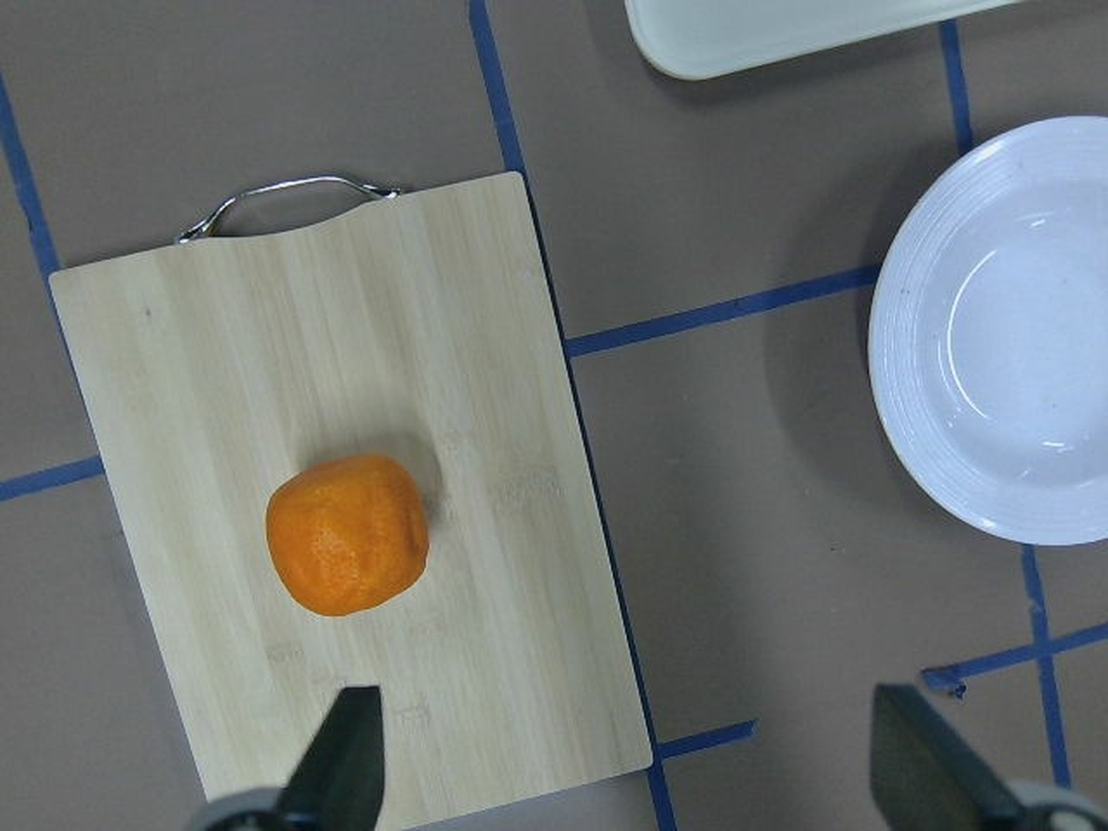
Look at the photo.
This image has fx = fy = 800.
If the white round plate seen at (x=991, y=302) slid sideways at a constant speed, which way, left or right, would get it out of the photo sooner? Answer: Right
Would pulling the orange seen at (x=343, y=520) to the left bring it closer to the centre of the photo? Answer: No
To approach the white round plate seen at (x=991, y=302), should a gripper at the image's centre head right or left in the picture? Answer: Right
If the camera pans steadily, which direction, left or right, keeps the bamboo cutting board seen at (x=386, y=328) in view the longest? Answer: Left
